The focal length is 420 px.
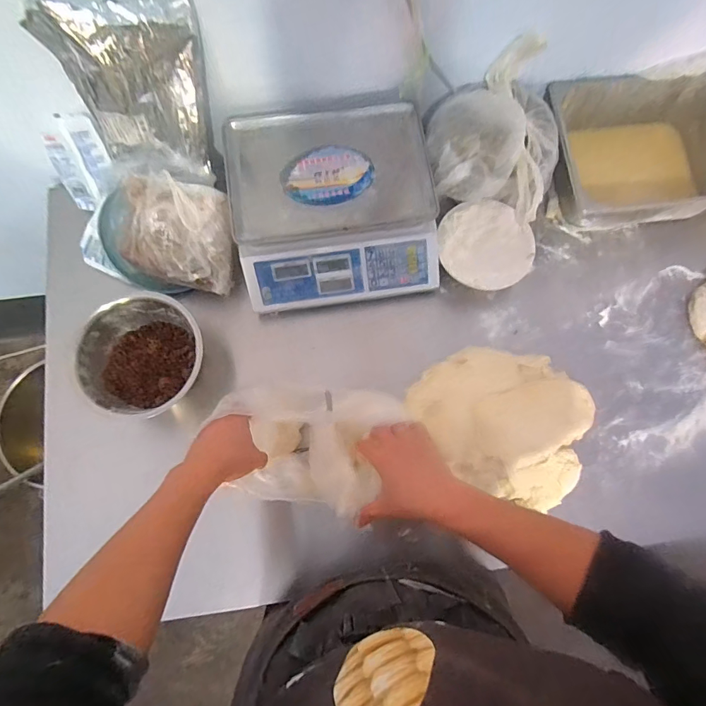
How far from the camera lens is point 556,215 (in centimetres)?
80.7

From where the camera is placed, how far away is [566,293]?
0.78 meters

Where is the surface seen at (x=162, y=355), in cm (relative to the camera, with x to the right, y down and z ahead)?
(-32.1, 0.6, 73.5)

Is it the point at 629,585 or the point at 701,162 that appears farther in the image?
the point at 701,162

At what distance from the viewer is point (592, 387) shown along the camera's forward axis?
72.8 centimetres

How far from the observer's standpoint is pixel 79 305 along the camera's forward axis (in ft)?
2.76

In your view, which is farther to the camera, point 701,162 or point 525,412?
point 701,162

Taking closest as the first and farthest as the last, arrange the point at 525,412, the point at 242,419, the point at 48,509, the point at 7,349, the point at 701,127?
the point at 242,419 < the point at 525,412 < the point at 48,509 < the point at 701,127 < the point at 7,349

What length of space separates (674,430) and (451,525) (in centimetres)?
52.2

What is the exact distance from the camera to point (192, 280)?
713mm

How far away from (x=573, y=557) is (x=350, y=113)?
0.73 meters

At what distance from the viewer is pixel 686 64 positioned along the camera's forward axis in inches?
30.73

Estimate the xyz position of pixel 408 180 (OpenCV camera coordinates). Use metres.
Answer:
(0.097, -0.291, 0.731)

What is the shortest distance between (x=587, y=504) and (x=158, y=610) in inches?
26.57

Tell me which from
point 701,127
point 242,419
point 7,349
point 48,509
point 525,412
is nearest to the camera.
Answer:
point 242,419

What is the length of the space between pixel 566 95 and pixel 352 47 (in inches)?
16.54

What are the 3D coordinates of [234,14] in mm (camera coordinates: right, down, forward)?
(-168, -483, 649)

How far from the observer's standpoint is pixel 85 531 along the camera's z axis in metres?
0.77

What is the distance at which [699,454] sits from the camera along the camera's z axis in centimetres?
73.4

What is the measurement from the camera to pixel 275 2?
639 millimetres

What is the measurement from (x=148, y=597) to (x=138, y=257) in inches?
21.25

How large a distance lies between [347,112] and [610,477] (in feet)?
2.53

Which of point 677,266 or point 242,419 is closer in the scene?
point 242,419
